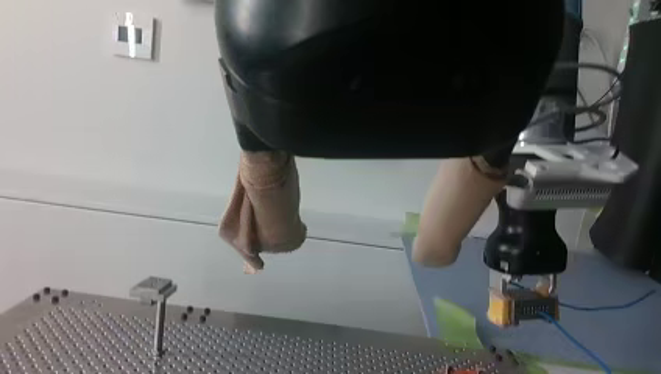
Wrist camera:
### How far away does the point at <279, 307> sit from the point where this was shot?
That's 1.28 m.

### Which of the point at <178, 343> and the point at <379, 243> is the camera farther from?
The point at <379, 243> is farther.

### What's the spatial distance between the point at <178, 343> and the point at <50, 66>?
Estimated: 1.07 m.

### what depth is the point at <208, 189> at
Somewhere near 1.47 m.

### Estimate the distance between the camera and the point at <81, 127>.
The depth is 1.41 m.

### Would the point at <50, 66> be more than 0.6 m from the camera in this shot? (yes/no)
Yes.

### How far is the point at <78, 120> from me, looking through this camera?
It's about 1.41 m away.

